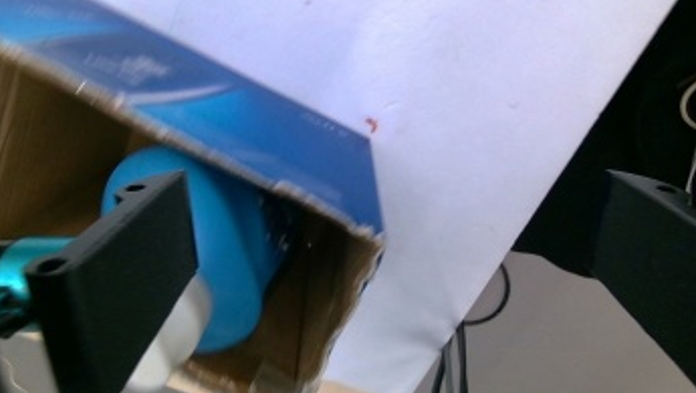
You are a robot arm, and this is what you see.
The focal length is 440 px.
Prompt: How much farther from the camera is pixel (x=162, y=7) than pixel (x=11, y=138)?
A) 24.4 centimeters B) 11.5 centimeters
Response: B

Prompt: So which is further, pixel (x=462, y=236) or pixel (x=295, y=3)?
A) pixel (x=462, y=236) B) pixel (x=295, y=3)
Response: A

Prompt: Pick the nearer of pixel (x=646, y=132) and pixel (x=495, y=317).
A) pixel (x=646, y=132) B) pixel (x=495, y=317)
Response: A

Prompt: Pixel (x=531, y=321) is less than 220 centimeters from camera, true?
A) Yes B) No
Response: A

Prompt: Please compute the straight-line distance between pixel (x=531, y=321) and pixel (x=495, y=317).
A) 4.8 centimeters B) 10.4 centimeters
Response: B

